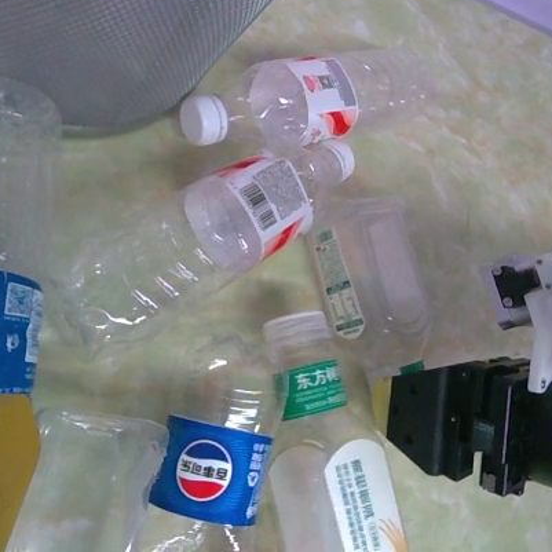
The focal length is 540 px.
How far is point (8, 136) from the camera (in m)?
0.277
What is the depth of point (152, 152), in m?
0.361
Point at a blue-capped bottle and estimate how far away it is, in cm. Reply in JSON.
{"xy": [225, 417], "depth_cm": 26.9}
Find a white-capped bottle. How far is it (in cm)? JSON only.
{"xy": [287, 105], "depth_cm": 36.8}
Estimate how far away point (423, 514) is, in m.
0.375
